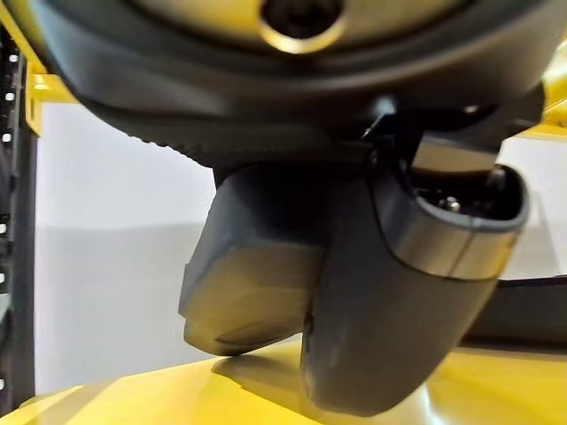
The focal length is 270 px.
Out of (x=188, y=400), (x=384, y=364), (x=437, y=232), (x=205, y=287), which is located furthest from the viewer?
(x=188, y=400)

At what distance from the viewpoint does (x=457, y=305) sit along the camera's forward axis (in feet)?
0.205

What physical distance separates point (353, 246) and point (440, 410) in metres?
0.121

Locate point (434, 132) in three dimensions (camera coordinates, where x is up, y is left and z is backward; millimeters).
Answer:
(18, -28, -54)

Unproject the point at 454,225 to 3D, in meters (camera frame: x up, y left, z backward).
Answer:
(0.000, -0.030, -0.052)

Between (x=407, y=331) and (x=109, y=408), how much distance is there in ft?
0.517

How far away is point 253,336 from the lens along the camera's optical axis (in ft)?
0.440

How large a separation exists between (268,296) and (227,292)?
1.6 cm

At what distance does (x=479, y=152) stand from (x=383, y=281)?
34mm

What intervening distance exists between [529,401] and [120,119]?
8.81 inches

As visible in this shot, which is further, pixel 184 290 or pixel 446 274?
pixel 184 290

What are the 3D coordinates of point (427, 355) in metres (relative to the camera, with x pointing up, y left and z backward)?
(-0.035, -0.035, -0.071)

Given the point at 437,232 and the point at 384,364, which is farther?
the point at 384,364

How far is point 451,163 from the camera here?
0.057 m

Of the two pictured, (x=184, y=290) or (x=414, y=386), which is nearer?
(x=414, y=386)

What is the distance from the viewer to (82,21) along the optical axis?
0.148 feet

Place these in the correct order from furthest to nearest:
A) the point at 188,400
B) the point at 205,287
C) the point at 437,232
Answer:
the point at 188,400 → the point at 205,287 → the point at 437,232

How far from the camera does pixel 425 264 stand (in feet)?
0.186

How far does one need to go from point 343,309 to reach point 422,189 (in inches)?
1.37

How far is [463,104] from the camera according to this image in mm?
53

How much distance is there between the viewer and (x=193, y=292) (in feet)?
0.347

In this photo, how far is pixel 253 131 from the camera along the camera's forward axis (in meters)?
0.060

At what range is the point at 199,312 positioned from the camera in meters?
0.116
